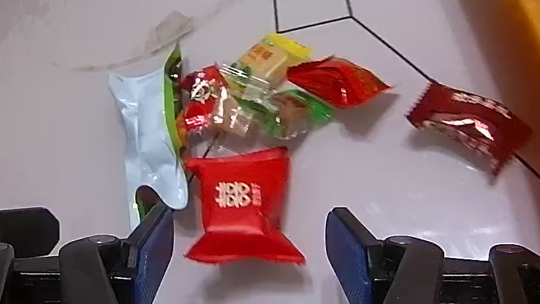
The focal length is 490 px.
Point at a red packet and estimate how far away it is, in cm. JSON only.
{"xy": [342, 83], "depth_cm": 22.6}
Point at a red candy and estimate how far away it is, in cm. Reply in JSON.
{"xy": [243, 190], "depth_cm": 20.3}
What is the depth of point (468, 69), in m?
0.233
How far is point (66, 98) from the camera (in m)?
0.316
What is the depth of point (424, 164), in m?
0.212
